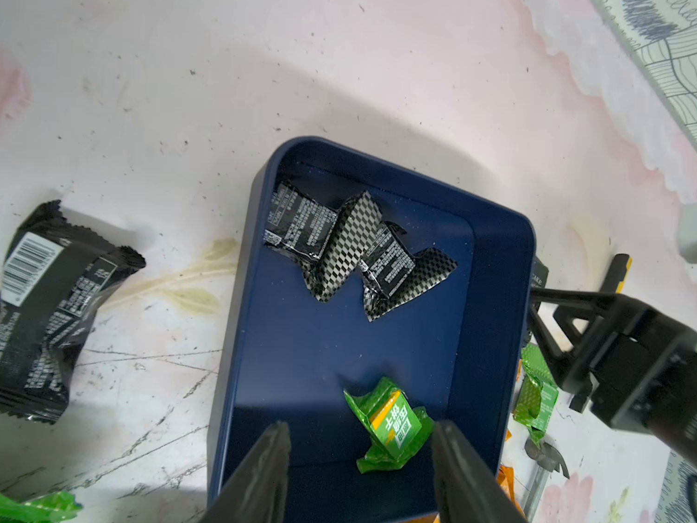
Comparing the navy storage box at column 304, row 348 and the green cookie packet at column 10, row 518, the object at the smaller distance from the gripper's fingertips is the navy storage box.
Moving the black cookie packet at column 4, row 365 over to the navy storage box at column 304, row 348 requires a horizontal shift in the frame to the right.
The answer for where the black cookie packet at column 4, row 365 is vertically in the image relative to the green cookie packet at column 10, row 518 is up.
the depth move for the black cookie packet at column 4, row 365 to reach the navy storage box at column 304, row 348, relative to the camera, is farther
